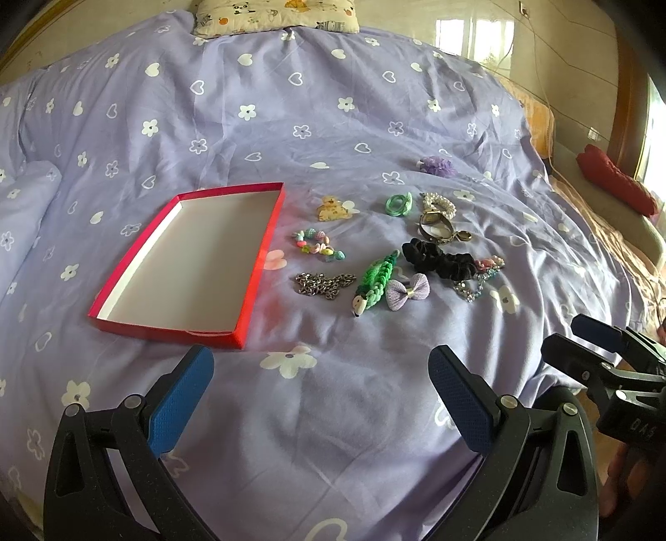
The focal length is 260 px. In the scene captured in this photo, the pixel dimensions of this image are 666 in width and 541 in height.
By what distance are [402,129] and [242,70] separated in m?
0.433

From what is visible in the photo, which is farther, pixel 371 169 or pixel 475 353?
pixel 371 169

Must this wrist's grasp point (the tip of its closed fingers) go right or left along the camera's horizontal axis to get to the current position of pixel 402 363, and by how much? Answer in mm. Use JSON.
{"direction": "right", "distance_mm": 64}

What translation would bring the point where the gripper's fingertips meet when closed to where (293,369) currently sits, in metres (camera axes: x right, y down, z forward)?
(-0.020, 0.034, 0.046)

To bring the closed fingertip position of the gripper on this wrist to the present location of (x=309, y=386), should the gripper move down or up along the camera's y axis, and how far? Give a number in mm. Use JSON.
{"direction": "down", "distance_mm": 44}

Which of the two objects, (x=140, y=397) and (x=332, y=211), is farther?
(x=332, y=211)

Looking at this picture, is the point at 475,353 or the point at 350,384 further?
the point at 475,353

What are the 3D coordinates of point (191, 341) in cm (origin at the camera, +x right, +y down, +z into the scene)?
(-11.8, 6.1, 20.7)

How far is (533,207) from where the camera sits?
505 millimetres

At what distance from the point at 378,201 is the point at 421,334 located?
0.804 feet

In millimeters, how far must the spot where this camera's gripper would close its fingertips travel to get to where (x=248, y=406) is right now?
76

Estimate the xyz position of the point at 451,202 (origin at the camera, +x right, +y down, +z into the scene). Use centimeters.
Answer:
(23.0, -12.7, 40.1)

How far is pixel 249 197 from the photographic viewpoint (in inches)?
16.21

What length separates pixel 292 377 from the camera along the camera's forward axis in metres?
0.171

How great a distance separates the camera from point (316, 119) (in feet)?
1.789

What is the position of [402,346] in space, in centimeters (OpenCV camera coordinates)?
(6.8, 6.0, 20.3)

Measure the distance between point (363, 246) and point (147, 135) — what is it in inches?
21.81

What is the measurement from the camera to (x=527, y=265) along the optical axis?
0.868ft

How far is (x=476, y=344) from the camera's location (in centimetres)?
20.2

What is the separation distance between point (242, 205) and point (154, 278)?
7.24 inches

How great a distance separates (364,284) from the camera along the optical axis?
0.260 m

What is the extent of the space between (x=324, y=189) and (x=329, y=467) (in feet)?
1.282

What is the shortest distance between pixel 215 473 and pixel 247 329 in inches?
5.22

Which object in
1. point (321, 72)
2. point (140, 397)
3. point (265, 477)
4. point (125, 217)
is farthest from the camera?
point (321, 72)

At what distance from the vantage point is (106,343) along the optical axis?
211mm

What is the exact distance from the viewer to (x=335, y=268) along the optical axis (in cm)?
29.2

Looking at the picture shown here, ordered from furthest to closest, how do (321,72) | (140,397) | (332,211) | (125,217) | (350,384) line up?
(321,72) → (125,217) → (332,211) → (350,384) → (140,397)
